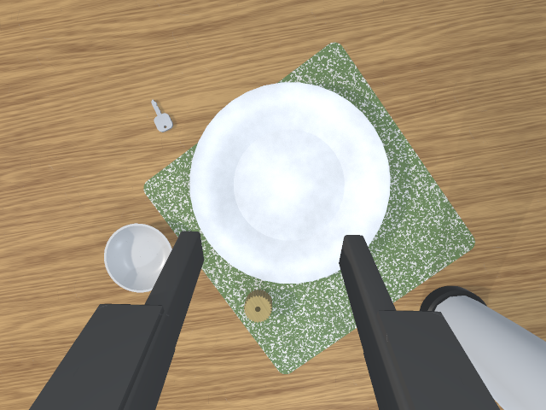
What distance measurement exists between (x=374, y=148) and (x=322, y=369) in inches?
12.91

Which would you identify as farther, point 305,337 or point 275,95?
point 305,337

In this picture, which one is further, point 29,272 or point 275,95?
point 29,272

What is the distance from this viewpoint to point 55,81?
0.38m

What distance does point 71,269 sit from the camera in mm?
393

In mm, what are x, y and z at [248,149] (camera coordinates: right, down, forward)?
(-34, -77, 374)

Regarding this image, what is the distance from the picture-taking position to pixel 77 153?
0.38 m

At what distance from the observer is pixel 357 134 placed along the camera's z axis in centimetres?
36.0

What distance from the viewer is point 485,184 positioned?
377mm

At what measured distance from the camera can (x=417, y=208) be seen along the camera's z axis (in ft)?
1.25

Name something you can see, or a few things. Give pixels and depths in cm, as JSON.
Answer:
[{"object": "plate", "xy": [288, 181], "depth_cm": 37.6}, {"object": "bowl", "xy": [136, 256], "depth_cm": 38.7}, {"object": "key", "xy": [161, 119], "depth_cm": 37.3}, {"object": "gear", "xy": [258, 306], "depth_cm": 36.9}]

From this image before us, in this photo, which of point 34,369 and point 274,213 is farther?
point 34,369

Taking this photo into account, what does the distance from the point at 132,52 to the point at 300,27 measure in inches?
9.22

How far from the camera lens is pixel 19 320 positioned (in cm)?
40.0

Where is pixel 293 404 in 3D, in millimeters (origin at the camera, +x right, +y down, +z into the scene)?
(31, 299, 403)

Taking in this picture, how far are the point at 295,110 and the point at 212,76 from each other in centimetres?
12.6

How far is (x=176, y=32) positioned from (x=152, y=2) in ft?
0.17

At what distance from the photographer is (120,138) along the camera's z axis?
14.94 inches
